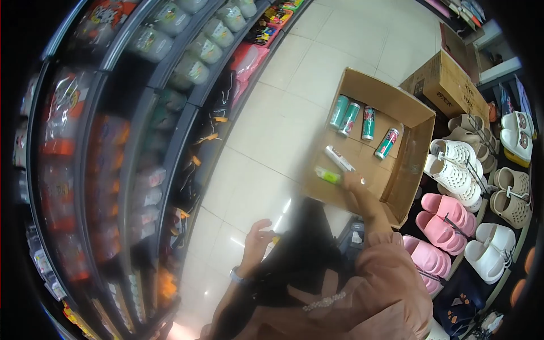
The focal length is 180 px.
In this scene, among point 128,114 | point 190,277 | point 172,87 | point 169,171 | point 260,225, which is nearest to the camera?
point 260,225

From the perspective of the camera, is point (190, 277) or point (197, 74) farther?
point (190, 277)

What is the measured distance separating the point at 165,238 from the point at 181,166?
63.5cm

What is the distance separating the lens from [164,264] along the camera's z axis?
1.208 m

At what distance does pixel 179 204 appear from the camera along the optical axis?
4.002ft

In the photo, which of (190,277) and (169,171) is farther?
(190,277)

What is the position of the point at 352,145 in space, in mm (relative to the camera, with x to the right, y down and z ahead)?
(359, -160, 780)

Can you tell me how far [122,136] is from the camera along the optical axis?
55.1 centimetres

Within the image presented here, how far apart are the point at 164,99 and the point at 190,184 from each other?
723 mm

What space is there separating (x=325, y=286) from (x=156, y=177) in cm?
100.9

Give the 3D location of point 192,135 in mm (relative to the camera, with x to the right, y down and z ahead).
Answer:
(-590, -297, 1072)

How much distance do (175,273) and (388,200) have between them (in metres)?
1.950

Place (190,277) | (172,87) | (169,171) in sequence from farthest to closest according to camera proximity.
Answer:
(190,277)
(169,171)
(172,87)

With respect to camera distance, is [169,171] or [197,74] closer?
[197,74]

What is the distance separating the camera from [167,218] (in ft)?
3.682

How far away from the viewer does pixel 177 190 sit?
1.175 m

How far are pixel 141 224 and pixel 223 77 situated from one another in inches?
44.35

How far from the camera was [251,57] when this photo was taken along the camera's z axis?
1.026 m

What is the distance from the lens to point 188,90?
837mm

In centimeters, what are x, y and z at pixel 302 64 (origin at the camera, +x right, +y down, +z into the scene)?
(20.6, -95.1, 122.4)

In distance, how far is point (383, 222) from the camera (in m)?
0.322

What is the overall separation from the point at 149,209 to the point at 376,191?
1328mm

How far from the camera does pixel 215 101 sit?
1.070 metres
